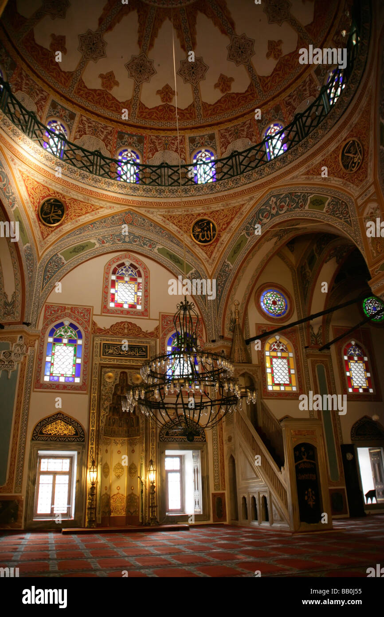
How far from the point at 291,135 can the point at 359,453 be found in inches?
376

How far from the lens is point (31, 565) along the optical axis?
527 centimetres

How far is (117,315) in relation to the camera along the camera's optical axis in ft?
40.5

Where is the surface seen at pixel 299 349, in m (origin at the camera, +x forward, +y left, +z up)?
(13.59, -3.17, -1.22)

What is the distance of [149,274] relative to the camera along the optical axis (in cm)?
1311

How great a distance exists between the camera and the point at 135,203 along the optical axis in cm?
1267

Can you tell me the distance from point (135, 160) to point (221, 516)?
9.92 metres

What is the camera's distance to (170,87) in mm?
13016

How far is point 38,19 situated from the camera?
435 inches

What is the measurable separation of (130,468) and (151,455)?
0.67 m

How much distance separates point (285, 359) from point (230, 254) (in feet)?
11.5

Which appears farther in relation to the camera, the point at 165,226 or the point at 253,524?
the point at 165,226

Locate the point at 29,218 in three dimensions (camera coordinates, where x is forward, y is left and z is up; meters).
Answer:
(11.10, 3.94, 2.17)

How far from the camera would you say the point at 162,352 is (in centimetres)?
1233

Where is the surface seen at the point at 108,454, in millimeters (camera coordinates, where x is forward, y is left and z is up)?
(11383, 2063, -3625)

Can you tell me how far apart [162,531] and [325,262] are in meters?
8.38

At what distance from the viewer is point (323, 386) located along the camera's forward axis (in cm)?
1348

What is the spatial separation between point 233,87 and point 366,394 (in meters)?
9.88

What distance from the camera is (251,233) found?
12.5m

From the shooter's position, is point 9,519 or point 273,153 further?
point 273,153

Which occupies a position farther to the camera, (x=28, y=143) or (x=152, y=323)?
(x=152, y=323)
